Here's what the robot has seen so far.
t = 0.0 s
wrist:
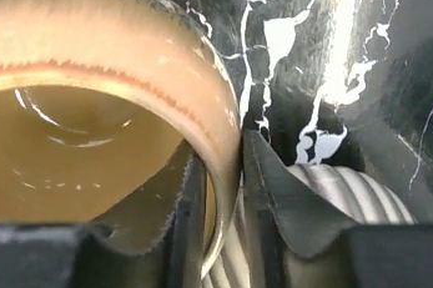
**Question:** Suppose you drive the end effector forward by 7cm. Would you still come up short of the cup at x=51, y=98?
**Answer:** no

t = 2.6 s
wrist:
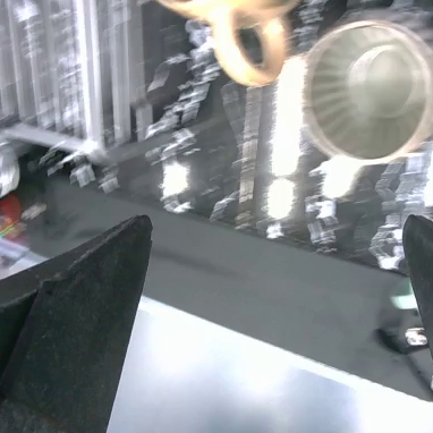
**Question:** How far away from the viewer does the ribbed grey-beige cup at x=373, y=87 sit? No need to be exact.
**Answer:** The picture puts the ribbed grey-beige cup at x=373, y=87 at a depth of 34cm.

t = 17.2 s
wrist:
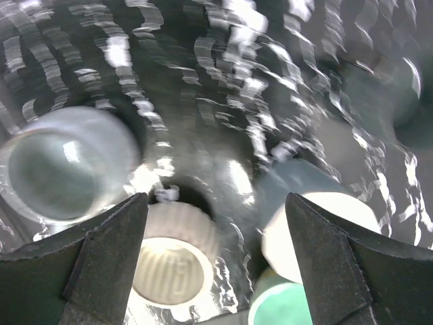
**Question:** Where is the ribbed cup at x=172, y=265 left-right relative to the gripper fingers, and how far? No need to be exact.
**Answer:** To line the gripper up with the ribbed cup at x=172, y=265, it needs to move 5cm to the left.

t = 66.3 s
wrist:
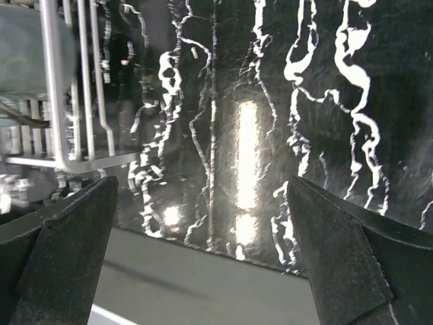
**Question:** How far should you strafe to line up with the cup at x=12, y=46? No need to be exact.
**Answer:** The arm's lateral step to align the jaws with the cup at x=12, y=46 is 16cm to the left.

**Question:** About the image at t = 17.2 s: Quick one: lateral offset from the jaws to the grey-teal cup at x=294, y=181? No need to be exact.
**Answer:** The arm's lateral step to align the jaws with the grey-teal cup at x=294, y=181 is 6cm to the right.

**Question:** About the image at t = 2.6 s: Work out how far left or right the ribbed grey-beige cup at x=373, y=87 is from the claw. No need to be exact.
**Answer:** The arm's lateral step to align the jaws with the ribbed grey-beige cup at x=373, y=87 is 7cm to the right.

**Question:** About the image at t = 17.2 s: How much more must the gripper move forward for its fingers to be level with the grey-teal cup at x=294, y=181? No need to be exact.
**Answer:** Measured along the approach axis, the fingertips are short of the grey-teal cup at x=294, y=181 by 4cm.

